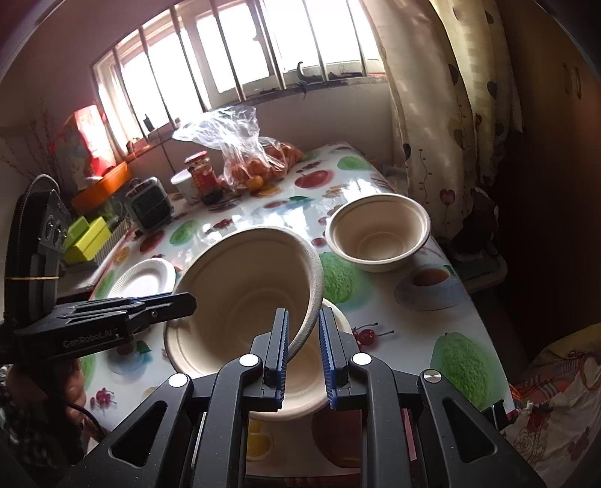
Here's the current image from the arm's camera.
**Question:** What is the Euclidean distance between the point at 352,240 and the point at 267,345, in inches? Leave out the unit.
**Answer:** 9.7

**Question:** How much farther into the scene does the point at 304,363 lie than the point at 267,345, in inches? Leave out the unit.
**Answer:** 4.8

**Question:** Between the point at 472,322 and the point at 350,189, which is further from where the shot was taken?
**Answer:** point at 350,189

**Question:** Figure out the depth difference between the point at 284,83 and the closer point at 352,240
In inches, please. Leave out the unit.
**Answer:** 11.3

